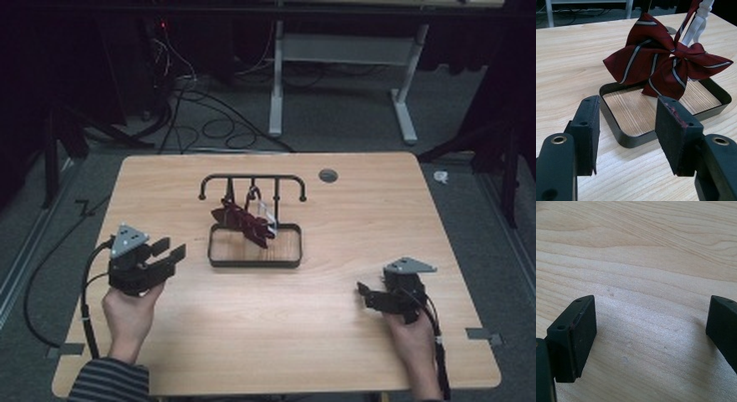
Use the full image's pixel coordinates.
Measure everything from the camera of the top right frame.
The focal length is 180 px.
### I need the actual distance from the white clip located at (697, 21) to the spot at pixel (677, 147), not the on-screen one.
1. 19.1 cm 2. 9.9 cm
1. 19.1 cm

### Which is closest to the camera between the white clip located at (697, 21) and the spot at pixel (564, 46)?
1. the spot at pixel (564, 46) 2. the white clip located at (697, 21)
2. the white clip located at (697, 21)

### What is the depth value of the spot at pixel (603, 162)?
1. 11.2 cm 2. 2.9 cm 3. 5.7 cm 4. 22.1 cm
4. 22.1 cm

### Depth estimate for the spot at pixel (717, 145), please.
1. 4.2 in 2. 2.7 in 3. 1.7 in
2. 2.7 in

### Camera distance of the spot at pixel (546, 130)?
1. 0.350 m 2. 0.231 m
2. 0.231 m

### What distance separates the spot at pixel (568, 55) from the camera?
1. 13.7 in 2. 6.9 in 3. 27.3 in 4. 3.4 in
1. 13.7 in

